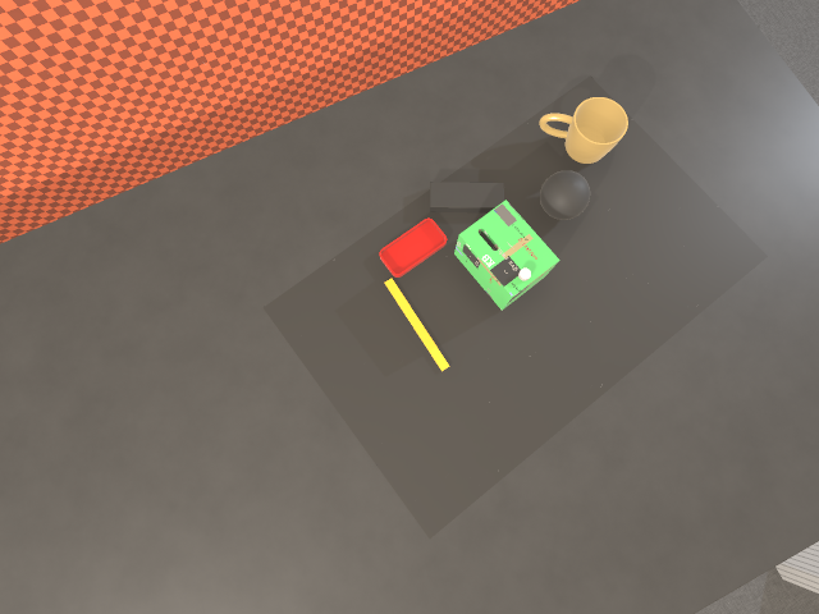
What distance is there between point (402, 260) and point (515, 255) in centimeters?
16cm
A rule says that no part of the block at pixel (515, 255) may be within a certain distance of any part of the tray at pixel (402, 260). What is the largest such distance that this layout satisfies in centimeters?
2cm
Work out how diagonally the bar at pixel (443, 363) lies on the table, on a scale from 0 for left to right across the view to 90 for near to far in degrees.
57°
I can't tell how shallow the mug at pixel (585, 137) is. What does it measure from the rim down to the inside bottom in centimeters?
6cm
